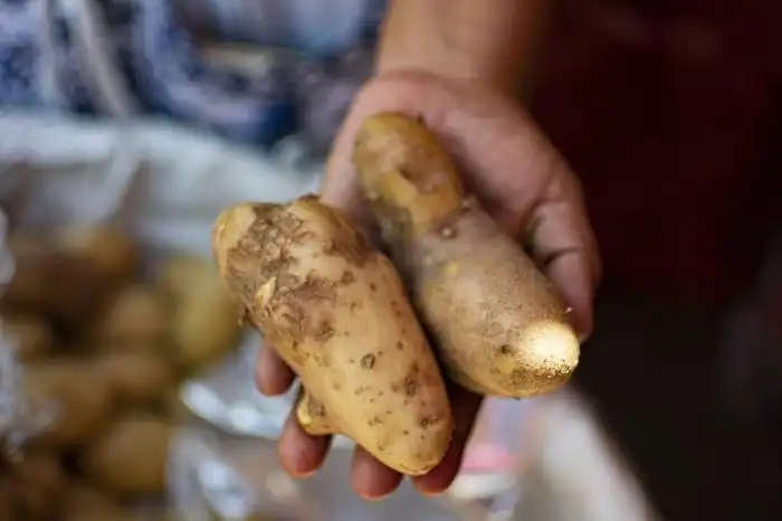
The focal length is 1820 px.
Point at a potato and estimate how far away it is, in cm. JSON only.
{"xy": [463, 266], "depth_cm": 73.0}
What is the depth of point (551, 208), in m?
0.769
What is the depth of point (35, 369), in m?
0.944
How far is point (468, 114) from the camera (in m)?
0.805
